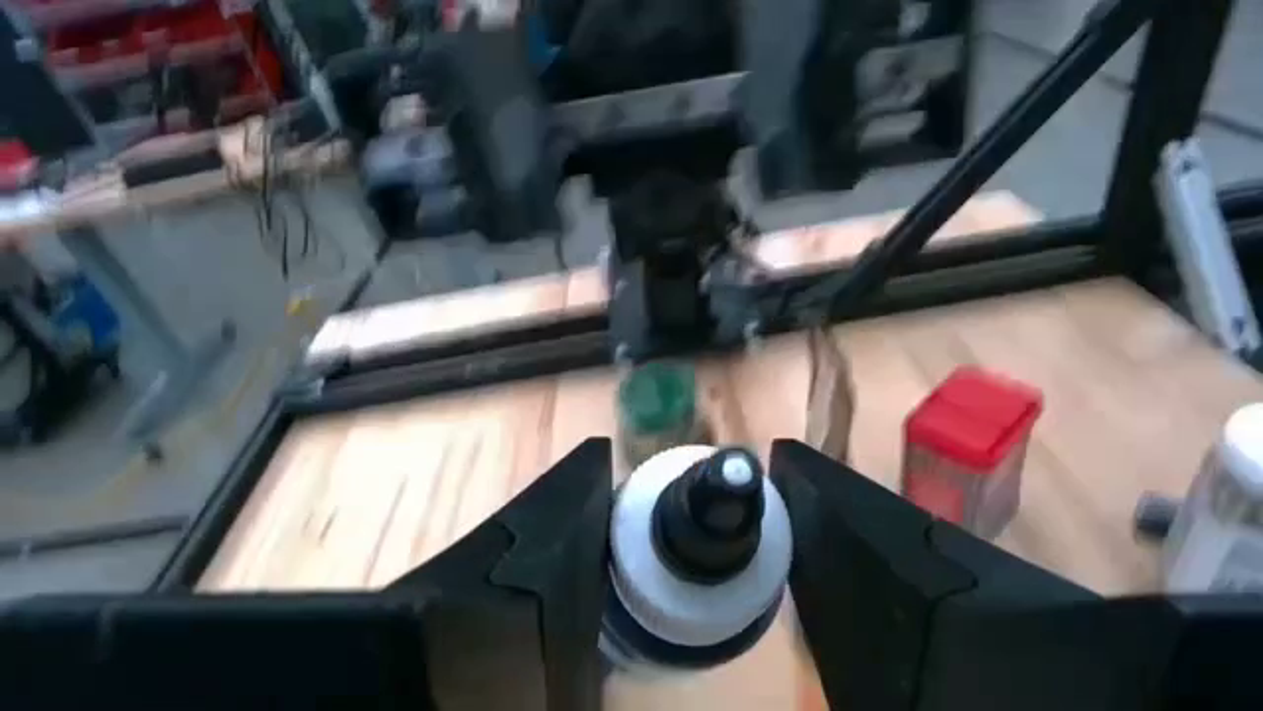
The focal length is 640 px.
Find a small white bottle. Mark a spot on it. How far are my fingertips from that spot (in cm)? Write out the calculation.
Where the fingertips would meet: pixel (696, 472), depth: about 11.0 cm
Small white bottle: pixel (695, 553), depth: about 8.4 cm
Forward = object depth - fingertip depth = 8.4 - 11.0 = -2.6 cm
Right of the fingertips: about -0.2 cm
Down from the fingertips: about 0.6 cm
Straight-line distance = sqrt(forward^2 + right^2 + down^2) = sqrt((-2.6)^2 + (-0.2)^2 + 0.6^2) = 2.7 cm
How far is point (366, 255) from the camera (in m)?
3.070
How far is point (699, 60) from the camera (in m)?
0.192
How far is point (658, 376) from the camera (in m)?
0.348
